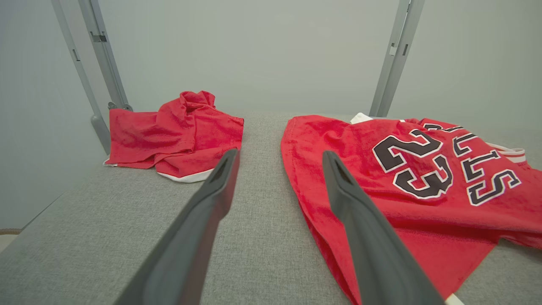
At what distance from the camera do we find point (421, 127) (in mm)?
280

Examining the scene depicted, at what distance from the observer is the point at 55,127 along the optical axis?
22.65 inches

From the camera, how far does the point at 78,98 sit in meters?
0.639

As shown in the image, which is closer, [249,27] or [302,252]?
[302,252]

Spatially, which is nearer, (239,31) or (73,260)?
(73,260)

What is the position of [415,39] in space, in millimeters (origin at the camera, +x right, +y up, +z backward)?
(467, 344, -646)

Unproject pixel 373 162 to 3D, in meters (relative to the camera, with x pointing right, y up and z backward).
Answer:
(0.141, -0.022, -0.281)

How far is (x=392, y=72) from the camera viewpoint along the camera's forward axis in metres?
0.704

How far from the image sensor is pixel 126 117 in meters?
0.322

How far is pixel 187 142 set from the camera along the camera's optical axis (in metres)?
0.296

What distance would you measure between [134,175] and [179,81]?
1.924 ft

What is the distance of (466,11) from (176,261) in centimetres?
93.4

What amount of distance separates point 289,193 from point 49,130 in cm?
72.8

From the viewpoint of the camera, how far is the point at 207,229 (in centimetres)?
6.9

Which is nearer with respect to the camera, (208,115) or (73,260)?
(73,260)

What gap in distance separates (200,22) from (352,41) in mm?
501

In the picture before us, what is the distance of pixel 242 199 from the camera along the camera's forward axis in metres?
0.250

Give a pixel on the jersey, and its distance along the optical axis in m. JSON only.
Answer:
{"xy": [360, 144], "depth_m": 0.318}
